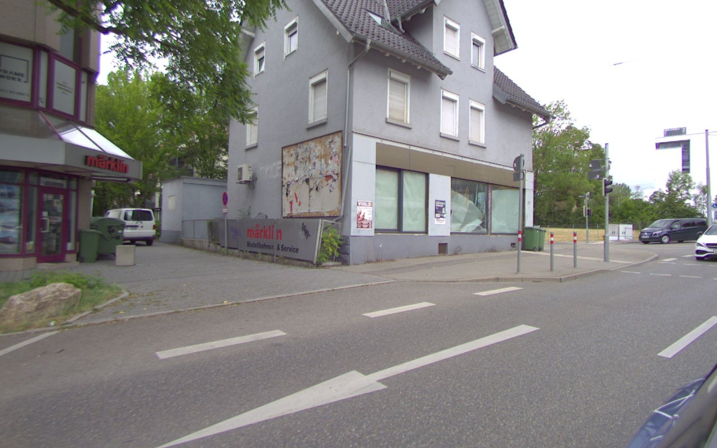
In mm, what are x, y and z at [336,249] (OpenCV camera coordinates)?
(-660, 724, 11975)

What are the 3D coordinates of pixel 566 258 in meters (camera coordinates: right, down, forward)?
(7.47, 1.17, 14.69)

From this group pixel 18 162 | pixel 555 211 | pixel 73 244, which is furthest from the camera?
pixel 555 211

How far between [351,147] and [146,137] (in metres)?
20.5

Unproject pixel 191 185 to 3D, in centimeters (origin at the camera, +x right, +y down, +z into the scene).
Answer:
(-941, -209, 2220)

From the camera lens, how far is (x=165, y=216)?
962 inches

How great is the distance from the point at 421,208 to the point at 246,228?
6.59 meters

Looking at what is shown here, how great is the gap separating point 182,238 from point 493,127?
16.6m

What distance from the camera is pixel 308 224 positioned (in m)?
12.1

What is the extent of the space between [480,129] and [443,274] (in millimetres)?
8440

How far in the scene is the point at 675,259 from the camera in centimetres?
1534

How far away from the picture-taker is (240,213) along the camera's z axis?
16995mm

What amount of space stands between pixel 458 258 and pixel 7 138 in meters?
12.7

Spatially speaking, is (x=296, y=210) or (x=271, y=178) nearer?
(x=296, y=210)

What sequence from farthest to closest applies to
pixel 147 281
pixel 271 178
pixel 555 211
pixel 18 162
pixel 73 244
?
pixel 555 211 > pixel 271 178 > pixel 73 244 > pixel 18 162 > pixel 147 281

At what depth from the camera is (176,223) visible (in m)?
22.8

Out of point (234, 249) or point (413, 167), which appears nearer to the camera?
point (413, 167)

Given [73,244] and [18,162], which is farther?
[73,244]

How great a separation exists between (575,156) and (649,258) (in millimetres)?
39879

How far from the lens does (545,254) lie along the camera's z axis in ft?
52.2

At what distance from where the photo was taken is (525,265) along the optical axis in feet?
39.3

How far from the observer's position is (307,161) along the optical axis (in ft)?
44.9

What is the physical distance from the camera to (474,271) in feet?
34.5
